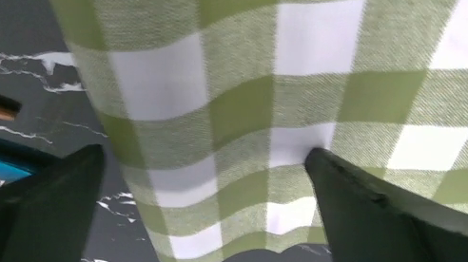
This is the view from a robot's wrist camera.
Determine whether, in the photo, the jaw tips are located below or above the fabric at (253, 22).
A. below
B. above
A. below
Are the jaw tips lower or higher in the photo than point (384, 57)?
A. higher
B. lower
B. lower
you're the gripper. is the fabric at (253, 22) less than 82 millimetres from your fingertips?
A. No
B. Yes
B. Yes
